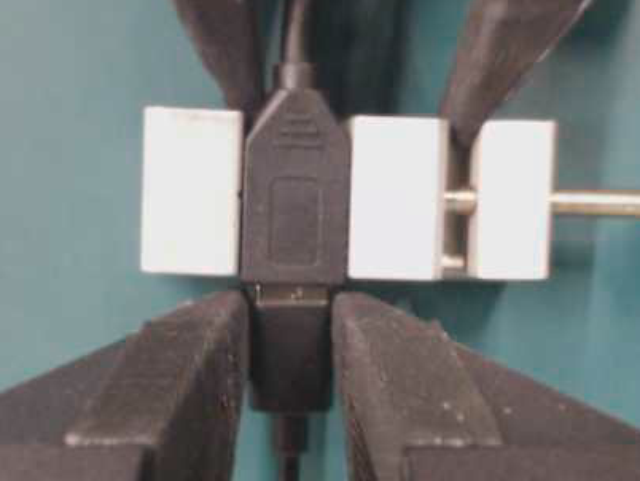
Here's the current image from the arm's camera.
distance the point at x=626, y=338 and the point at x=416, y=70
(in inches) 1.9 inches.
The point at x=417, y=67 is how far from the camera, in inches? 5.7 inches.
Estimate the distance from the camera to the point at x=626, y=338. (in inches) 5.7 inches.
What is the depth value of the point at x=430, y=40, in inches? 5.7 inches.
